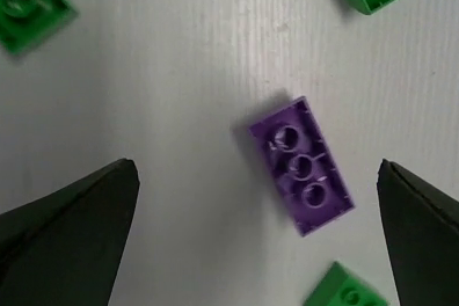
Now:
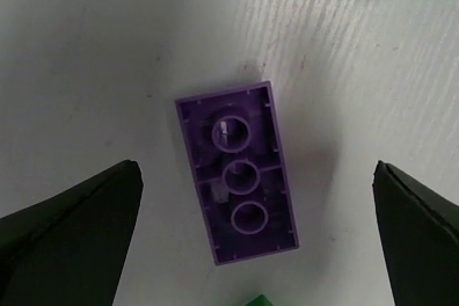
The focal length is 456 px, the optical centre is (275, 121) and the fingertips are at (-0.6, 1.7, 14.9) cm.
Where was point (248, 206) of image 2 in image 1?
[312, 187]
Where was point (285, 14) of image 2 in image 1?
[296, 50]
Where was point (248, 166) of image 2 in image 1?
[303, 158]
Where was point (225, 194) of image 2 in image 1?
[293, 183]
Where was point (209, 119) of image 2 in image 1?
[269, 133]
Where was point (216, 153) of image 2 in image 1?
[279, 155]
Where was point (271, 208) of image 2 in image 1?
[328, 183]
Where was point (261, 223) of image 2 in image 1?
[324, 197]
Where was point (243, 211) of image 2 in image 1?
[309, 192]
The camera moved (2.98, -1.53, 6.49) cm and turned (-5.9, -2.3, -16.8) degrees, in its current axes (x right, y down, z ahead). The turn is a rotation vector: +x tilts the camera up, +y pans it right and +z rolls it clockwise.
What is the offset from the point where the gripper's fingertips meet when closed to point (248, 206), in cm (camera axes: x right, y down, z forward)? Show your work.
In image 1: (312, 187)
Lens distortion: small
With the camera's turn undone = (312, 187) rotated by (5.9, 2.3, 16.8) degrees = (316, 151)
Disparity in x = 316 - 248 = 68 px
Pixels from centre = 316 - 275 = 41 px
Depth = (focal length · move right - pixels from centre · move ahead) / disparity = (456 · 2.98 - 41 · 6.49) / 68 = (1358.88 - 266.09) / 68 = 1092.79 / 68 = 16.1 cm
Right of the camera = (x - centre x) · depth / focal length = (248 - 275) · 16.1 / 456 = -1.0 cm
Down from the camera = (y - centre y) · depth / focal length = (206 - 121) · 16.1 / 456 = 3.0 cm
Offset = (right, down, depth) - fingertips = (-1.0, 3.0, 16.1) - (-0.6, 1.7, 14.9) = (-0.4, 1.3, 1.2) cm
Would closing now pinch that exact spot? maybe
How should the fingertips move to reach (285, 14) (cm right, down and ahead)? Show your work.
In image 1: (296, 50)
Lens distortion: small
With the camera's turn undone = (296, 50) rotated by (5.9, 2.3, 16.8) degrees = (342, 13)
Disparity in x = 342 - 285 = 57 px
Pixels from centre = 342 - 275 = 67 px
Depth = (focal length · move right - pixels from centre · move ahead) / disparity = (456 · 2.98 - 67 · 6.49) / 57 = (1358.88 - 434.83) / 57 = 924.05 / 57 = 16.2 cm
Right of the camera = (x - centre x) · depth / focal length = (285 - 275) · 16.2 / 456 = 0.4 cm
Down from the camera = (y - centre y) · depth / focal length = (14 - 121) · 16.2 / 456 = -3.8 cm
Offset = (right, down, depth) - fingertips = (0.4, -3.8, 16.2) - (-0.6, 1.7, 14.9) = (1.0, -5.5, 1.3) cm
Would closing now pinch that exact spot? no
